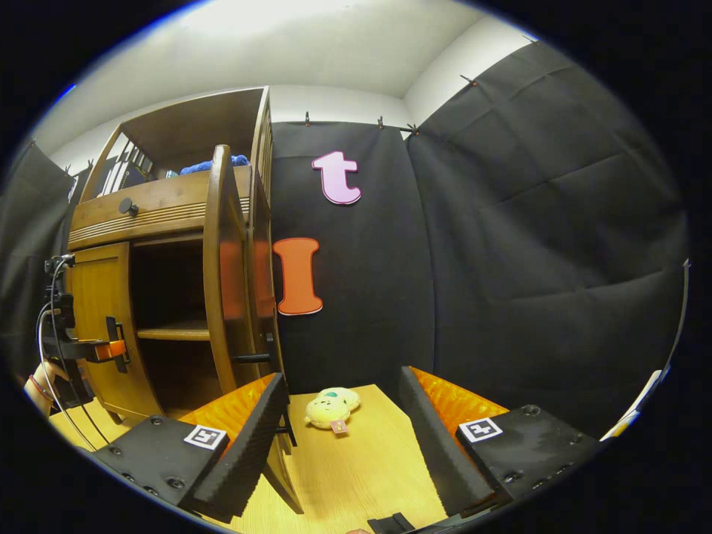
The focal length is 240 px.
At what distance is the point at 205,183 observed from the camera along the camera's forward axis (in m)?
0.41

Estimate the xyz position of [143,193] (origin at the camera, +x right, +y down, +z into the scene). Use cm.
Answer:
(-49.1, -20.4, 36.2)

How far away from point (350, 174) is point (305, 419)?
43.95 inches

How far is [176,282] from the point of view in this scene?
0.70 metres

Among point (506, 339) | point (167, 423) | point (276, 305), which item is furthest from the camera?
point (276, 305)

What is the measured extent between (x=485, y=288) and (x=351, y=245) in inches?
22.07

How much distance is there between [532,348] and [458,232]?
1.904 feet

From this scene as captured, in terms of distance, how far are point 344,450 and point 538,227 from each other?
35.43 inches

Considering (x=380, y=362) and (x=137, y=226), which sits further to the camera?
(x=380, y=362)

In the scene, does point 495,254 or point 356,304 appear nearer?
point 495,254

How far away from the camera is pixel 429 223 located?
1.06m

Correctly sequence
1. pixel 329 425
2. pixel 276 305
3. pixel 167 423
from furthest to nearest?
1. pixel 276 305
2. pixel 329 425
3. pixel 167 423

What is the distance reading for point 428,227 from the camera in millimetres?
1059

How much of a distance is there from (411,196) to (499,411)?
1123 mm

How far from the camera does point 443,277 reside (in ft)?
3.15

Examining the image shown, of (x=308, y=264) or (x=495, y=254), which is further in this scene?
(x=308, y=264)

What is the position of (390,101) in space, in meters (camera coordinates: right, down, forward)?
(0.439, -2.125, 2.066)

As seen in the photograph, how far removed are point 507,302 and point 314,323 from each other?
2.363ft

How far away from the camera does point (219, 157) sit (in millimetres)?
156

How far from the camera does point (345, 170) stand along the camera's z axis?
3.339ft

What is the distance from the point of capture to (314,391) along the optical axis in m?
0.85

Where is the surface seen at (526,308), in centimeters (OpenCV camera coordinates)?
(54.1, 14.3, 59.5)

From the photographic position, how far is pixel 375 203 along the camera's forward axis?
102.9cm
